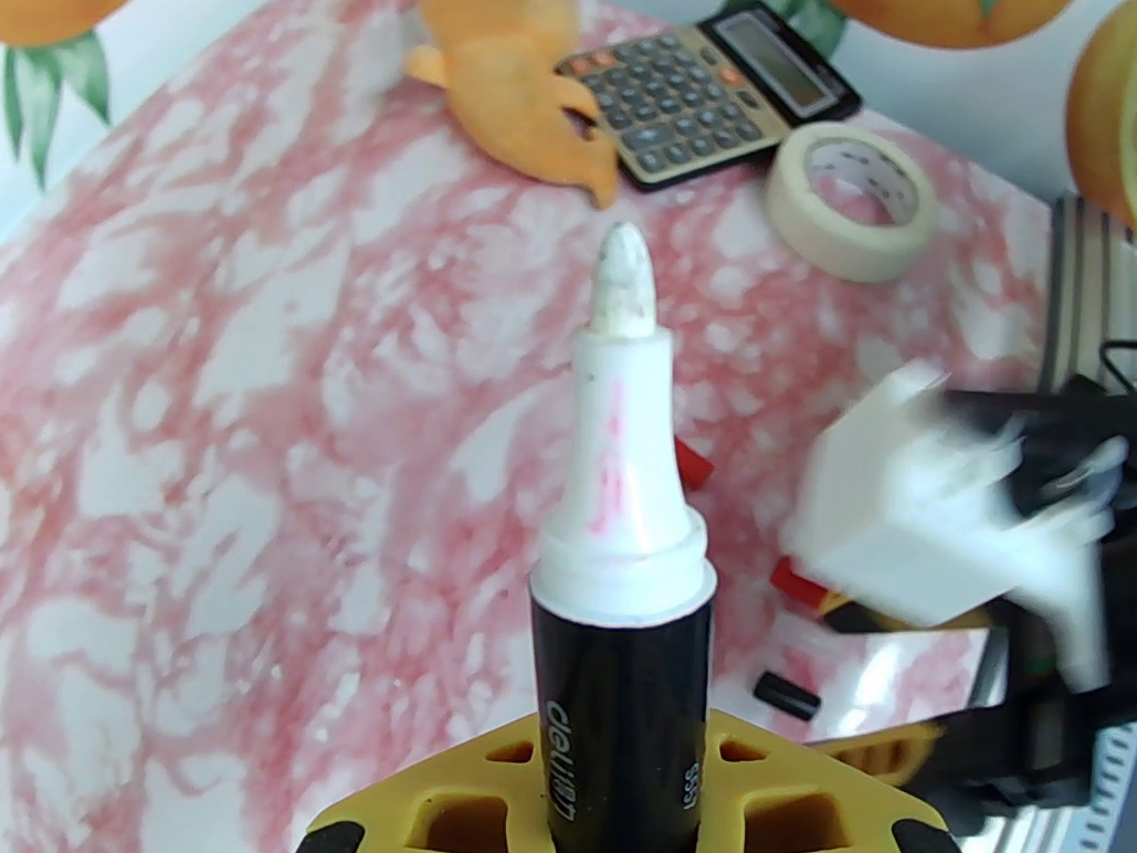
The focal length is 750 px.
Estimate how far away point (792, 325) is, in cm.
43.8
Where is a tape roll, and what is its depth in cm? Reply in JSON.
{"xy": [856, 252], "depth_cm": 44.3}
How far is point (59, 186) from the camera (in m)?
0.426
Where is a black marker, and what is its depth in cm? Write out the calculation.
Pixel: (621, 581)
Edge pixels: (530, 578), (715, 578)
Apparent size = 715 − 530 = 185 px
Actual size ≈ 1.4 cm
Depth = focal length × actual size ÷ apparent size = 750 × 1.4 ÷ 185 = 5.7 cm
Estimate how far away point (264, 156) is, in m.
0.457
